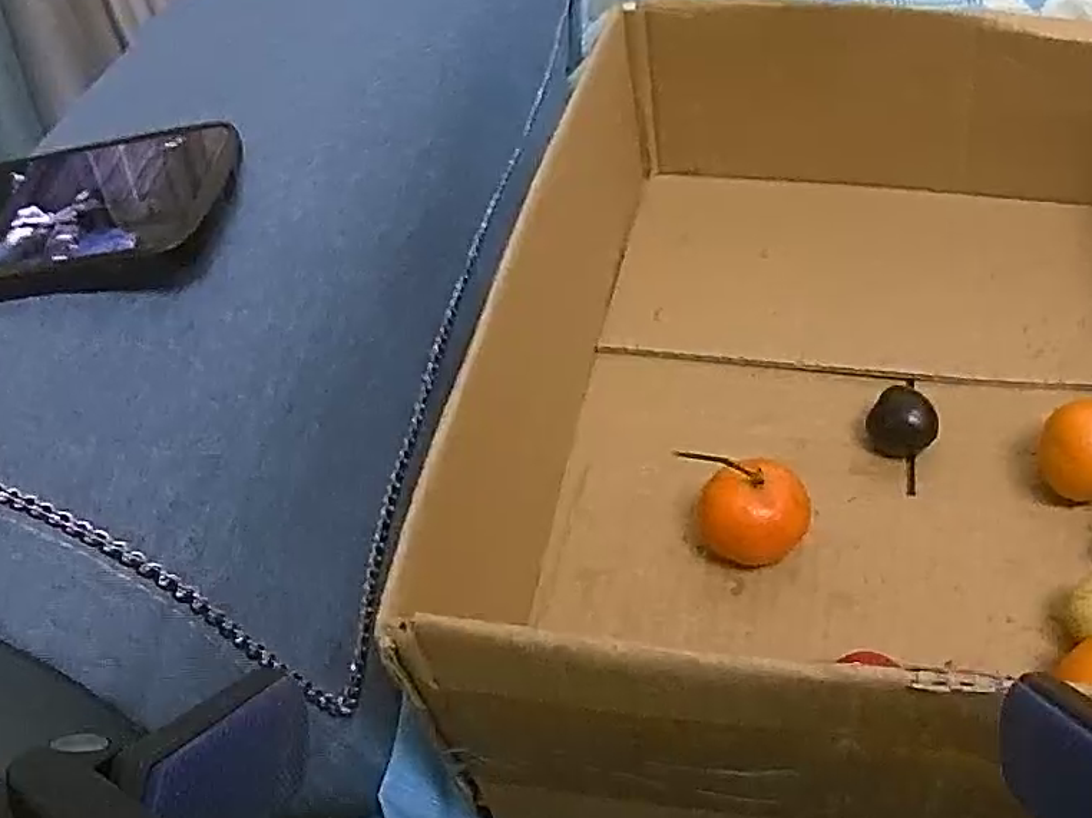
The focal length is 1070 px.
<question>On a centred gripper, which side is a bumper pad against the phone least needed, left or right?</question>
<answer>right</answer>
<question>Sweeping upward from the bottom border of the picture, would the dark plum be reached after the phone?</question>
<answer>no</answer>
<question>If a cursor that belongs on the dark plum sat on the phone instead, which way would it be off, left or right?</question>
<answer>left</answer>
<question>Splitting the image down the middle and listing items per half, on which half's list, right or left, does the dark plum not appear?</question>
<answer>left</answer>
